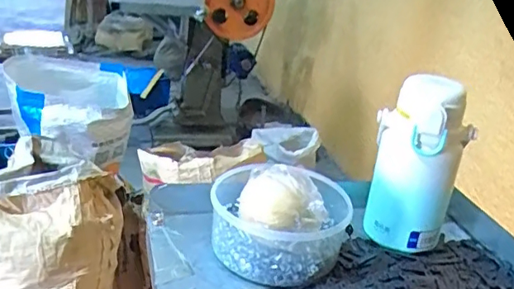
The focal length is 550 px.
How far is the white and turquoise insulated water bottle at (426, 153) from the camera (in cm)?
63.0
